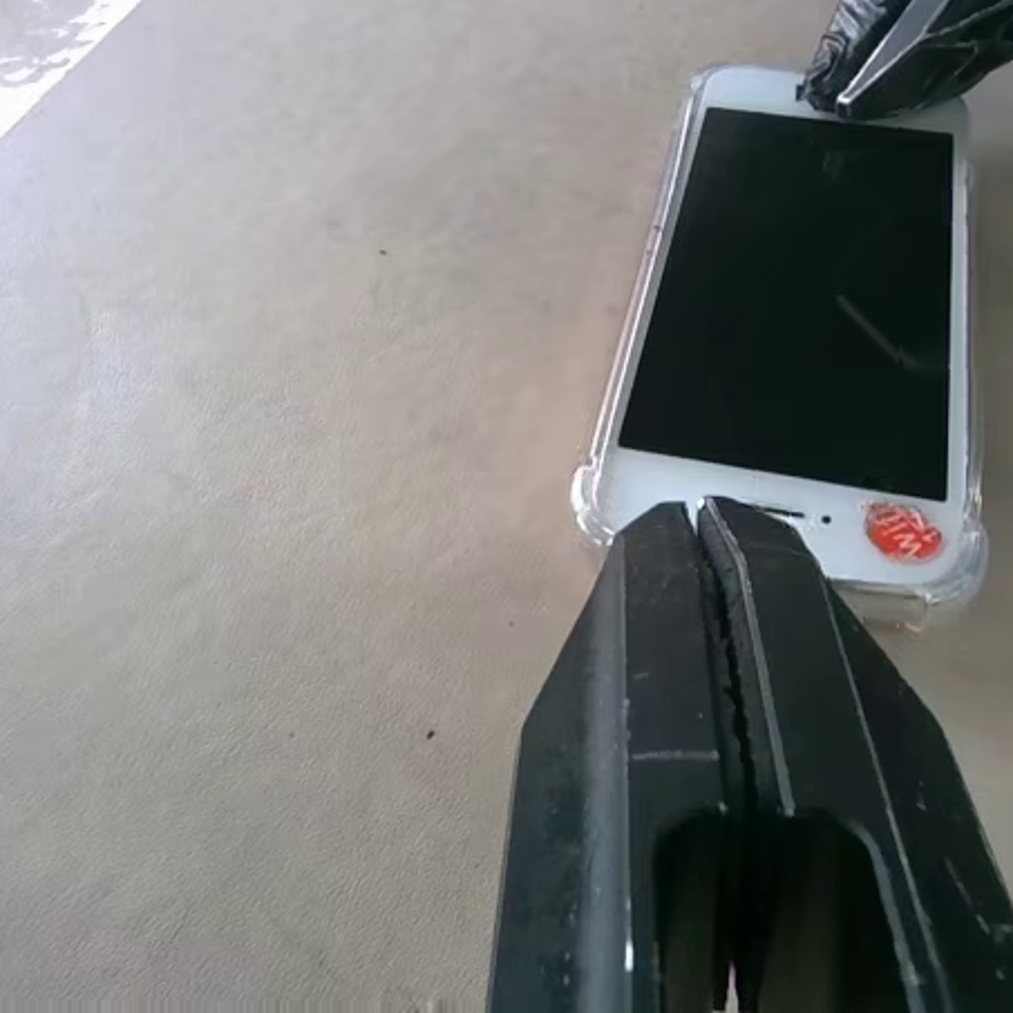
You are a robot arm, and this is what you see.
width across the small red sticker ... 1.2 centimeters
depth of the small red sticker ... 13.5 centimeters
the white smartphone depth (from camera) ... 15.1 centimeters
